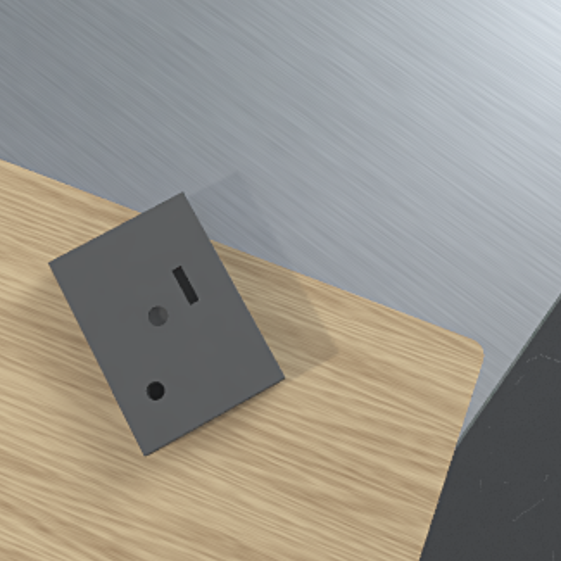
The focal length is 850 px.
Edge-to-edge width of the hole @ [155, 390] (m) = 0.010
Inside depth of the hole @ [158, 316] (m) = 0.003
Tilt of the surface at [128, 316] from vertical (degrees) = 90
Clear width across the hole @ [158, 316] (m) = 0.010
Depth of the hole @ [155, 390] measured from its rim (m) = 0.011
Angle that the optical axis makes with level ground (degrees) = 80
